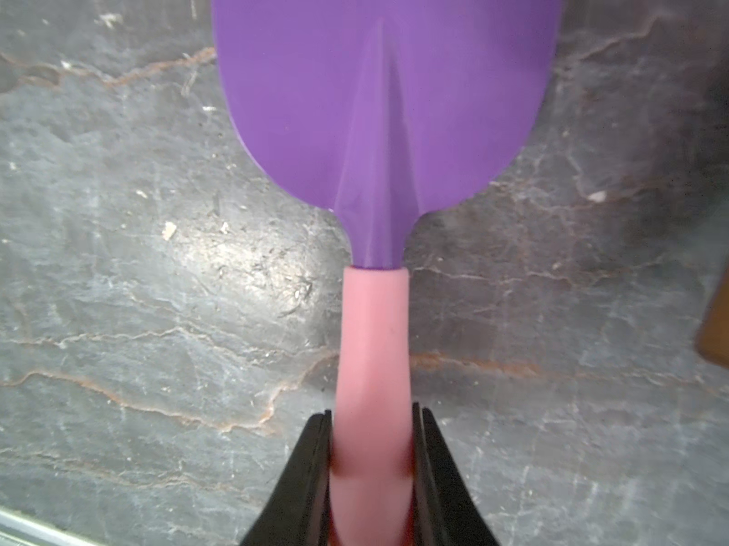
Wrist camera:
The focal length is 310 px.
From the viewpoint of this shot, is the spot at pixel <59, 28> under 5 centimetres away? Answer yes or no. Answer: no
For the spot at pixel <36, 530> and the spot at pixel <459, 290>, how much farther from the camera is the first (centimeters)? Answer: 5.9
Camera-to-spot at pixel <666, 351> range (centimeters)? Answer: 9.9
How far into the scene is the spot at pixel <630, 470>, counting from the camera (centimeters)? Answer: 11.4
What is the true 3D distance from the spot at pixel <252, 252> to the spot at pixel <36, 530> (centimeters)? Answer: 19.0
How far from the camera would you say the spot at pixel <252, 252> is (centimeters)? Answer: 9.9
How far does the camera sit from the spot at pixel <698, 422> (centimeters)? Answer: 10.6
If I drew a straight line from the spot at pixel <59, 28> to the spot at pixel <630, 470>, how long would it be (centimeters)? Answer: 22.8
